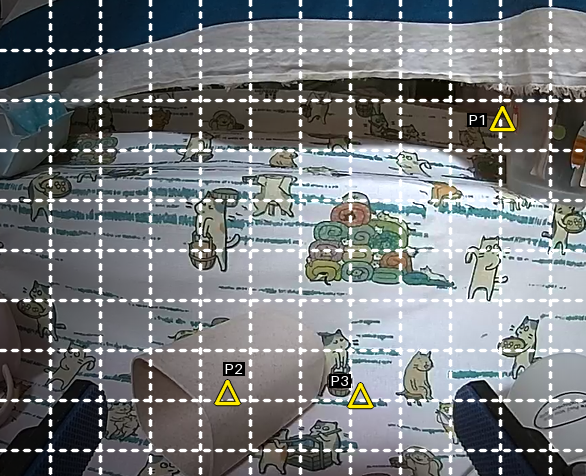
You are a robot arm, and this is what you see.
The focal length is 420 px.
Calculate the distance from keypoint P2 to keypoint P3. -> 13.0cm
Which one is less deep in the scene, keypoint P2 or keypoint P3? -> keypoint P2
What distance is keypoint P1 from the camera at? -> 41.5cm
